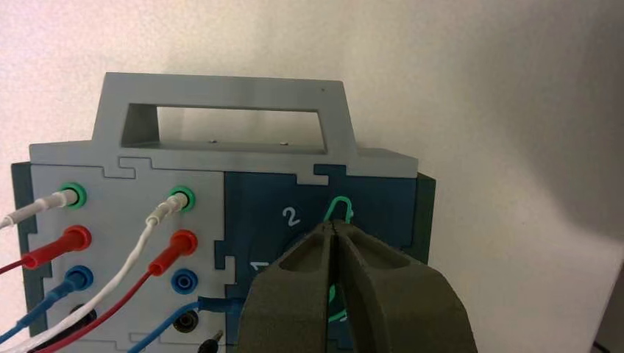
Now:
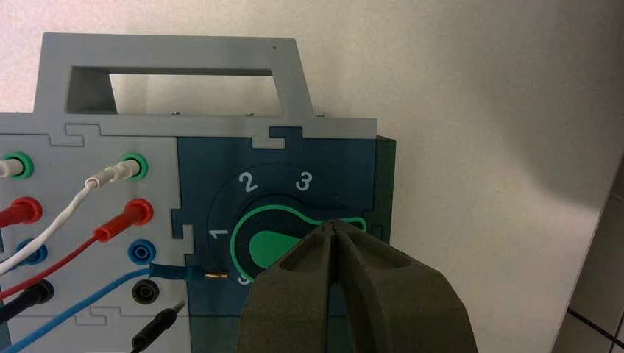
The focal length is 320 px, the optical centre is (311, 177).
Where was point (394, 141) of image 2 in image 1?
[433, 180]
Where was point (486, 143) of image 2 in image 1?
[513, 175]
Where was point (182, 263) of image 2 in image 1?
[223, 294]
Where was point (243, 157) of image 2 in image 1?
[287, 193]
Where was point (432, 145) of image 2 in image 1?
[459, 176]
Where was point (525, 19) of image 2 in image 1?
[553, 57]
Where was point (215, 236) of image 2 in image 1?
[256, 268]
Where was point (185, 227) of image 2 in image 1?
[228, 258]
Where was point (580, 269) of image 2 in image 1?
[608, 303]
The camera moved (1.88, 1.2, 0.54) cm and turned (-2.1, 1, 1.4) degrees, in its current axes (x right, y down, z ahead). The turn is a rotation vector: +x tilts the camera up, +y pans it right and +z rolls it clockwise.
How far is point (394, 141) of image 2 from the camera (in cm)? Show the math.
Same point in image 1: (433, 180)
Lens distortion: small
With the camera's turn undone = (433, 180) rotated by (2.1, -1, -1.4) degrees = (427, 165)
Disparity in x = 427 − 394 = 33 px
Pixels from centre = 427 − 311 = 116 px
Depth = (focal length × move right − pixels from centre × move ahead) ÷ disparity = (320 × 1.88 − 116 × 0.54) ÷ 33 = (601.6 − 62.64) ÷ 33 = 538.96 ÷ 33 = 16.3 cm
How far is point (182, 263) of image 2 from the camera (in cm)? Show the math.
Same point in image 1: (223, 294)
Lens distortion: small
With the camera's turn undone = (223, 294) rotated by (2.1, -1, -1.4) degrees = (221, 284)
Disparity in x = 221 − 182 = 39 px
Pixels from centre = 221 − 311 = -90 px
Depth = (focal length × move right − pixels from centre × move ahead) ÷ disparity = (320 × 1.88 − (-90) × 0.54) ÷ 39 = (601.6 − (-48.6)) ÷ 39 = 650.2 ÷ 39 = 16.7 cm
